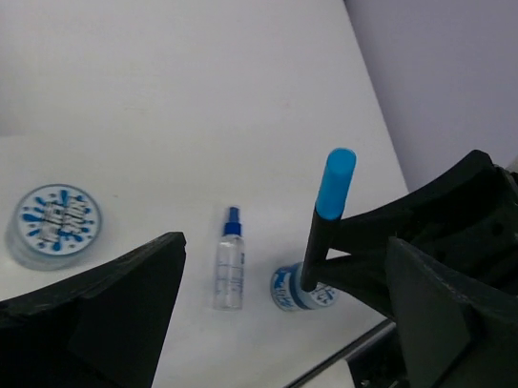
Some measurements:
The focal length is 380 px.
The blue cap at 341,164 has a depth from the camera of 19.4 centimeters.
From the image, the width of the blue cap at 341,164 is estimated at 1.5 centimeters.
